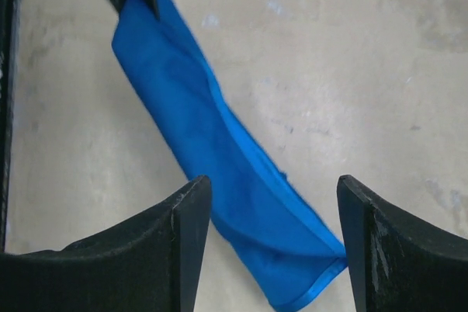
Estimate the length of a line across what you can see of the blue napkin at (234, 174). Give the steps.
True span ≈ 22.9 cm
Edges: (121, 11), (318, 293)
Apparent span = √((318 - 121)² + (293 - 11)²) = 344 px
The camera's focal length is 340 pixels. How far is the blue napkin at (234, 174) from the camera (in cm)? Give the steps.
Distance = focal length · true span / apparent span = 340 · 22.9 / 344 = 22.6 cm
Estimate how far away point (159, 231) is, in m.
0.085
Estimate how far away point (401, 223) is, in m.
0.090
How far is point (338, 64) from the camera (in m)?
0.346
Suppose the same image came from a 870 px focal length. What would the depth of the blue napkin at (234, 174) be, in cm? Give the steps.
Distance = focal length · true span / apparent span = 870 · 22.9 / 344 = 57.9 cm
